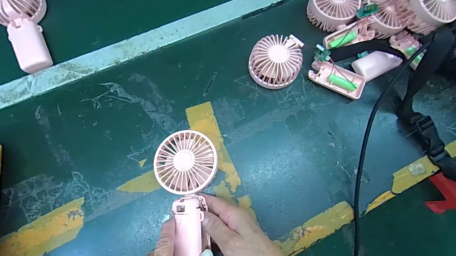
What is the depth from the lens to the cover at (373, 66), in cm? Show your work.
Opposite edges: (356, 73), (393, 55)
Actual span across the view ≈ 7.3 cm
Apparent span = √((393 - 356)² + (73 - 55)²) = 41 px
Focal length ≈ 210 px
Distance from the camera = focal length · actual span / apparent span = 210 · 7.3 / 41 = 37.4 cm
